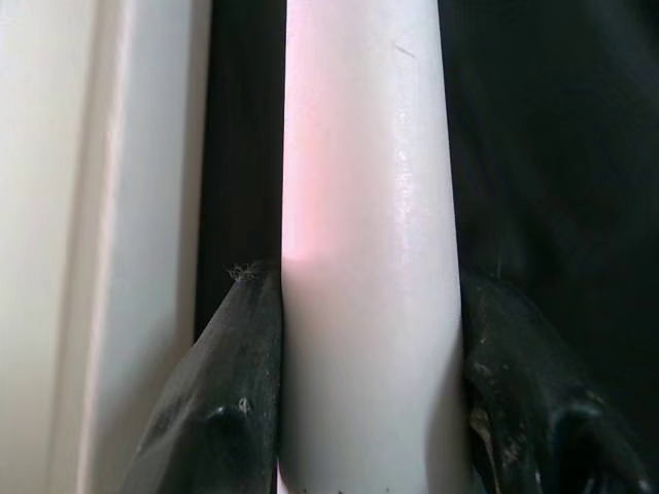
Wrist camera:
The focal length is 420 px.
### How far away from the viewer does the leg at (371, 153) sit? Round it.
Approximately 3 in.

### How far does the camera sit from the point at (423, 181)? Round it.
Close to 3 in.

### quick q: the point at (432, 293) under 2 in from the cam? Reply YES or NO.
NO

